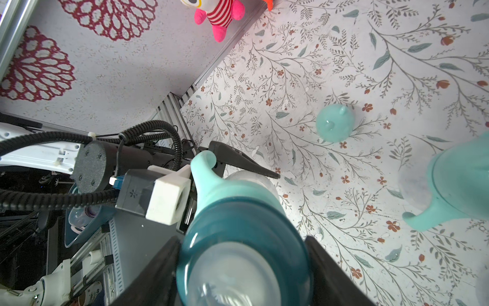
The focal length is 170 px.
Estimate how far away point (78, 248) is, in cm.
73.2
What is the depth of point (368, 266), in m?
0.285
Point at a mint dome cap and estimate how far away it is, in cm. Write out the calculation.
Position in the image: (334, 126)
Opposite edges: (332, 104), (338, 142)
Apparent span = √((338 - 332)² + (142 - 104)²) = 38 px
Actual span ≈ 6.8 cm
Depth = focal length × actual span / apparent span = 170 × 6.8 / 38 = 30.4 cm
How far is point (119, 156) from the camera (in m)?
0.188
